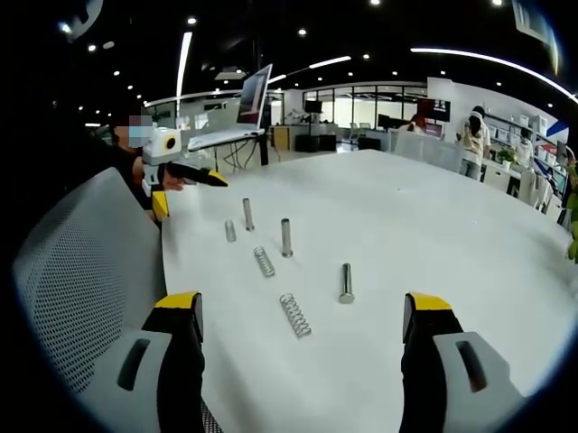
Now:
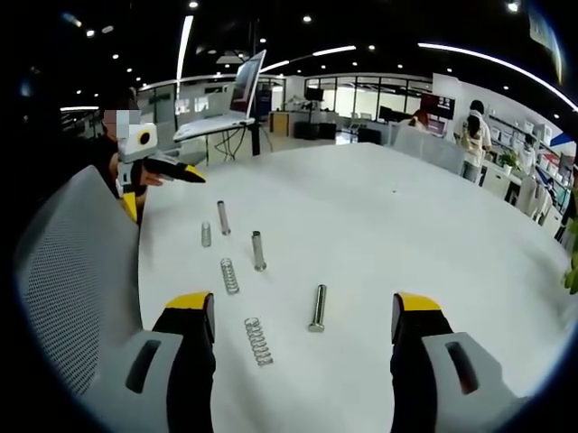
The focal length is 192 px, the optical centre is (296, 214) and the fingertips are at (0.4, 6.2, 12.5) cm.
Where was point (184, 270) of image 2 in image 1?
[213, 263]
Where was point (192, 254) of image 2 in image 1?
[219, 249]
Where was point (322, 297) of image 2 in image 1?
[348, 273]
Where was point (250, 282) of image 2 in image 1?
[281, 267]
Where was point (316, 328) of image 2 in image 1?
[347, 298]
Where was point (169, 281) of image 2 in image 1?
[198, 275]
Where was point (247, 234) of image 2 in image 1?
[270, 228]
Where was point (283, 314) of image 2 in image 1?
[314, 290]
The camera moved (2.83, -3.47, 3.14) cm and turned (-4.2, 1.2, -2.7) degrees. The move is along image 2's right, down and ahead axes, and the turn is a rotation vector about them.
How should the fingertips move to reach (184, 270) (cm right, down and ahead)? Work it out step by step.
In image 1: (213, 263)
Lens distortion: too large to triangulate
Depth by eye ~ 23.6 cm
Right of the camera ~ -16.2 cm
Down from the camera ~ 8.2 cm
From the fingertips = (right, down, depth) - fingertips = (-16.2, 8.2, 23.6) - (0.4, 6.2, 12.5) = (-16.6, 2.0, 11.1) cm
If I closed now, would that point be between the fingertips? no
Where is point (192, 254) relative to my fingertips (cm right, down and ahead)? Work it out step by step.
In image 1: (219, 249)
Lens distortion: too large to triangulate
Depth by eye ~ 26.5 cm
Right of the camera ~ -16.2 cm
Down from the camera ~ 6.4 cm
From the fingertips = (right, down, depth) - fingertips = (-16.2, 6.4, 26.5) - (0.4, 6.2, 12.5) = (-16.6, 0.2, 14.0) cm
If I closed now, would that point be between the fingertips? no
